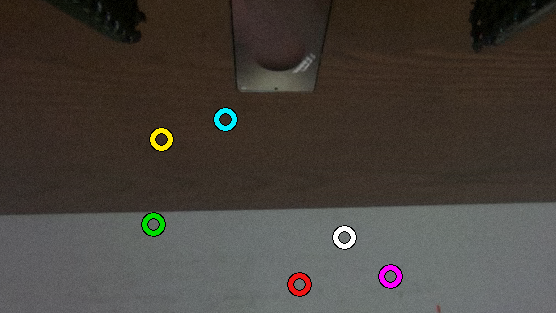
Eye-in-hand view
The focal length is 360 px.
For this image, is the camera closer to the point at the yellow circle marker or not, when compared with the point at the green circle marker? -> Yes.
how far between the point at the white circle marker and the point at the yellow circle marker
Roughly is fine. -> 325 millimeters.
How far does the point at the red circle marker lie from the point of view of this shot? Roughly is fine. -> 554 millimeters.
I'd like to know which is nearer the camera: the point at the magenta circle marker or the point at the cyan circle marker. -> The point at the cyan circle marker.
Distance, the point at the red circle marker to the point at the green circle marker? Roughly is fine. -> 268 millimeters.
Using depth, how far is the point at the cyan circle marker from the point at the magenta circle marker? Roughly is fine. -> 354 millimeters.
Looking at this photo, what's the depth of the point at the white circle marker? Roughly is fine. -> 586 millimeters.
